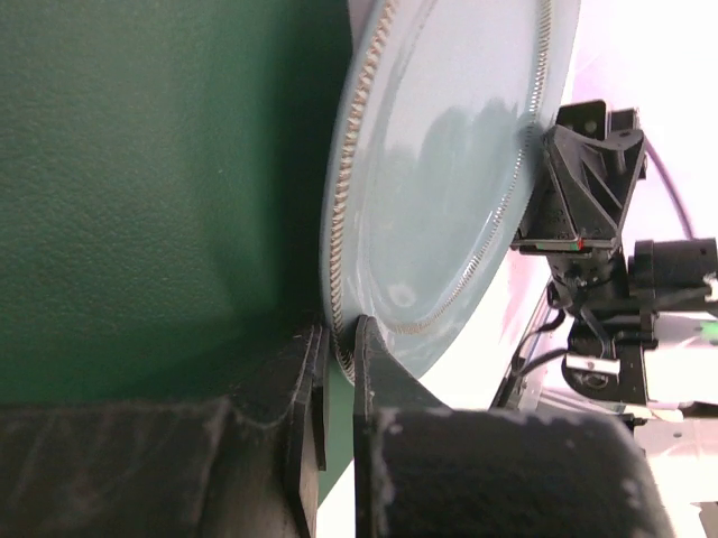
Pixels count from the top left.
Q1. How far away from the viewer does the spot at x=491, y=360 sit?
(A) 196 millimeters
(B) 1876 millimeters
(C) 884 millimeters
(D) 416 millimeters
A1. (D)

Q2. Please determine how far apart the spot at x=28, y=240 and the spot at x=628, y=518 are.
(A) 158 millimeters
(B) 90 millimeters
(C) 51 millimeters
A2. (B)

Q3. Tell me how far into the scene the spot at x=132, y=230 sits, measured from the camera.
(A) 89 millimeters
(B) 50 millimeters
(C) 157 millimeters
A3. (A)

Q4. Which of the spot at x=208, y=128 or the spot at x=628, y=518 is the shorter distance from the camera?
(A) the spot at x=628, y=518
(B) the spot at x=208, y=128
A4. (A)

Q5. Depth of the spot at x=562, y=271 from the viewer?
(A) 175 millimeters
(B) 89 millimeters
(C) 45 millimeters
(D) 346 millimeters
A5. (D)

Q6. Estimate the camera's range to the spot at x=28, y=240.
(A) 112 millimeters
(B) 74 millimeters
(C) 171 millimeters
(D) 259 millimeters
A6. (B)

